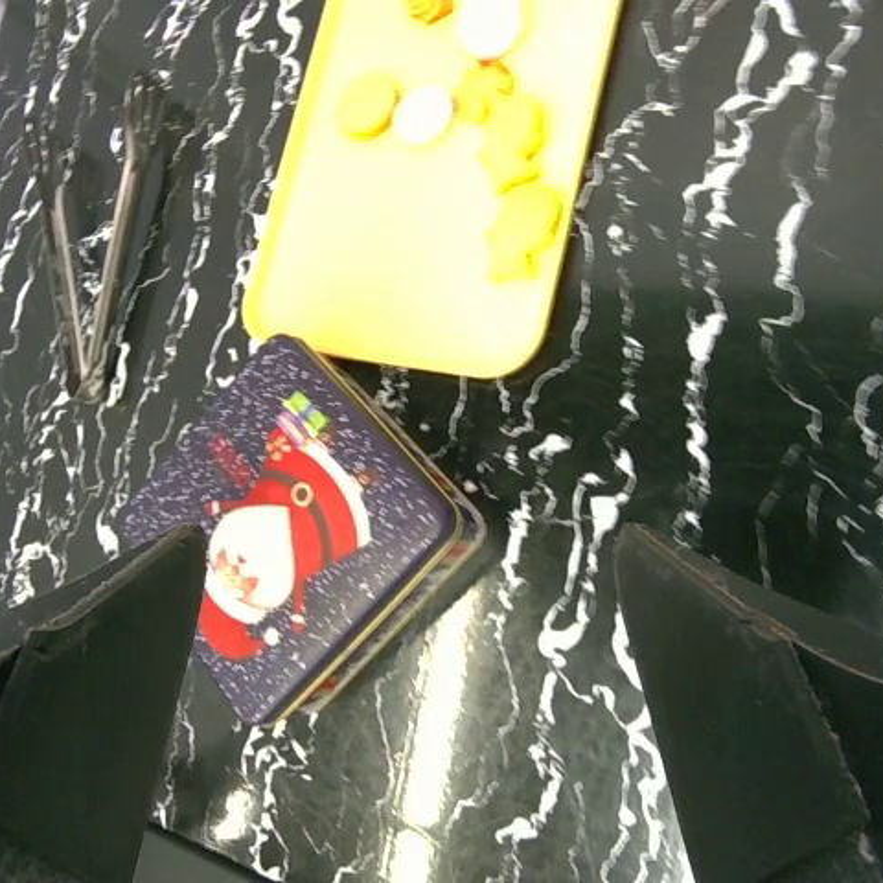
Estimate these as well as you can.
how far ahead along the gripper direction is the orange cookie @ (368, 100)
A) 436 mm
B) 690 mm
A) 436 mm
How far apart are the fingertips and the lid @ (324, 519)?
A) 252 mm
B) 129 mm
A) 252 mm
For alignment with the orange cookie @ (368, 100), what lateral step should the arm take?
A) 30 mm to the left
B) 30 mm to the right
A) 30 mm to the left
